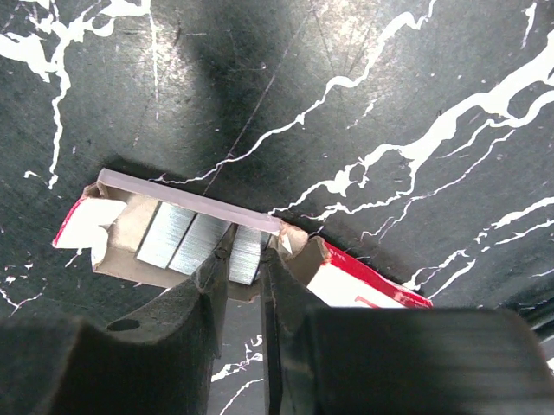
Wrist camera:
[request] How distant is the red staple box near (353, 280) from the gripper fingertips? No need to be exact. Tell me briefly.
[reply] 45 millimetres away.
